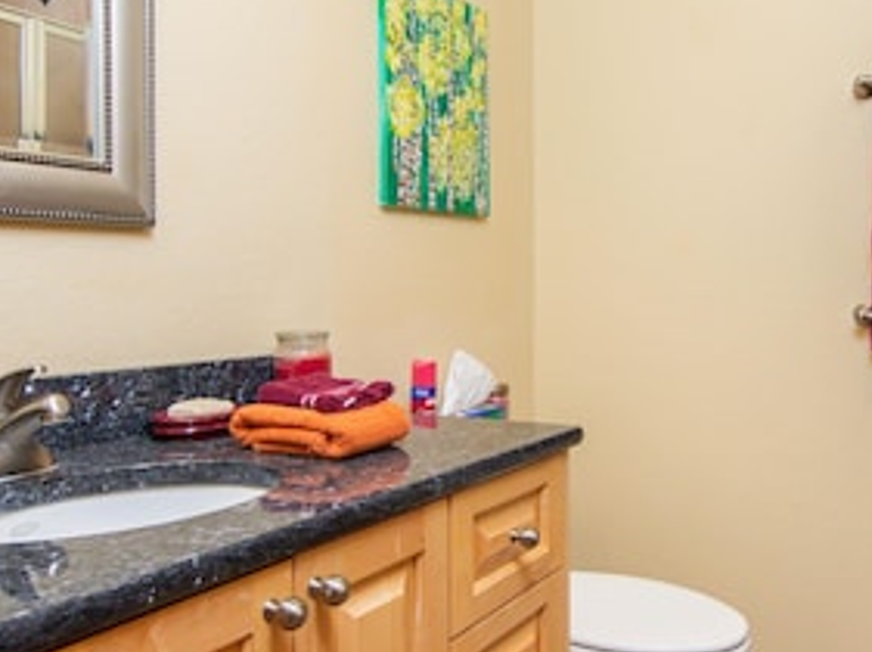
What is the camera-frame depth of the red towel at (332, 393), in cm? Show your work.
Edge pixels: (259, 386), (388, 399)
Real span across the line of sight ≈ 18.0 cm
Span in the image = √((388 - 259)² + (399 - 386)²) = 130 px
Focal length ≈ 890 px
Distance = focal length × real span / span in the image = 890 × 18.0 / 130 = 123.2 cm
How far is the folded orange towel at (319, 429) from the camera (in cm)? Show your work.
Edge pixels: (229, 433), (411, 426)
Real span across the line of sight ≈ 23.9 cm
Span in the image = √((411 - 229)² + (433 - 426)²) = 182 px
Distance = focal length × real span / span in the image = 890 × 23.9 / 182 = 116.9 cm
